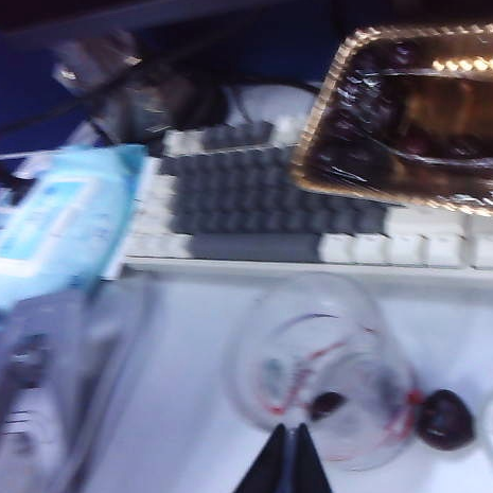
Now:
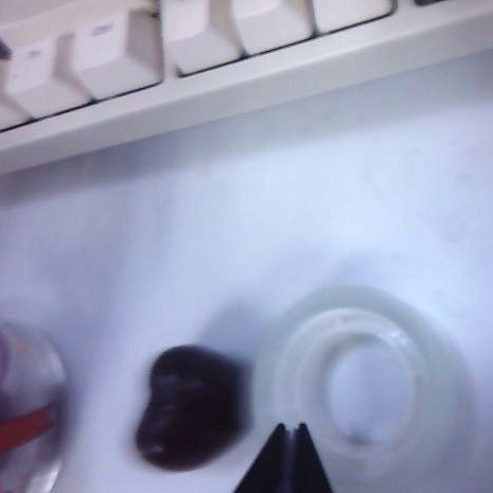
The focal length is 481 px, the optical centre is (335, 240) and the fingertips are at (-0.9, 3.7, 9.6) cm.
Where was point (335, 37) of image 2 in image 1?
out of view
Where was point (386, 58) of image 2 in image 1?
out of view
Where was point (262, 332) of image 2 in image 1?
[481, 392]
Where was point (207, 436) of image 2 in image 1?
[461, 434]
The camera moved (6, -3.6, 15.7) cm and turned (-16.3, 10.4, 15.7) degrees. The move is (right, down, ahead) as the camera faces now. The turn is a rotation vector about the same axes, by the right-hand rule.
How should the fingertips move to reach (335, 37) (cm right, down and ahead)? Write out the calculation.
Same point in image 1: out of view, so can't triangulate
Depth ≈ 11.2 cm
Right of the camera = (x − centre x) × depth ÷ focal length = (335 − 335) × 11.2 ÷ 481 = 0.0 cm
Down from the camera = (y − centre y) × depth ÷ focal length = (37 − 240) × 11.2 ÷ 481 = -4.7 cm
From the fingertips = (right, down, depth) − fingertips = (0.0, -4.7, 11.2) − (-0.9, 3.7, 9.6) = (0.9, -8.4, 1.6) cm
Is that point where the fingertips would close? no
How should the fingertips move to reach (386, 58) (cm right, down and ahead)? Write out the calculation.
Same point in image 1: out of view, so can't triangulate
Depth ≈ 11.4 cm
Right of the camera = (x − centre x) × depth ÷ focal length = (386 − 335) × 11.4 ÷ 481 = 1.2 cm
Down from the camera = (y − centre y) × depth ÷ focal length = (58 − 240) × 11.4 ÷ 481 = -4.3 cm
From the fingertips = (right, down, depth) − fingertips = (1.2, -4.3, 11.4) − (-0.9, 3.7, 9.6) = (2.1, -8.0, 1.8) cm
Is that point where the fingertips would close? no
